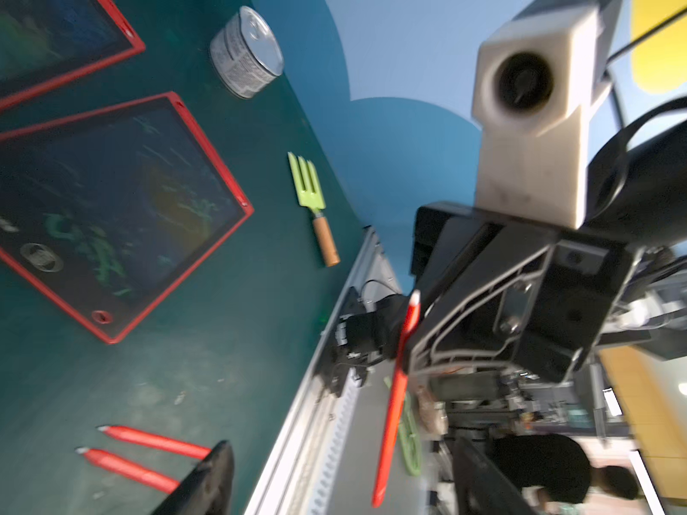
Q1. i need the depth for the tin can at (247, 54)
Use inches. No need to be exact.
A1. About 14 in.

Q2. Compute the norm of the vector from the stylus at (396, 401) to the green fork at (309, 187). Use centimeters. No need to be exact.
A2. About 42 cm.

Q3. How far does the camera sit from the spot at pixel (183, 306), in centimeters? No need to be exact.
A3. About 27 cm.

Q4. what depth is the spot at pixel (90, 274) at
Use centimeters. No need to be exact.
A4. About 22 cm.

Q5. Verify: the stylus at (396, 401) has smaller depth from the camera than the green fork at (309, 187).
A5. Yes.

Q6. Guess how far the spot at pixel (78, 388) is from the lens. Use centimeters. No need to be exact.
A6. About 20 cm.

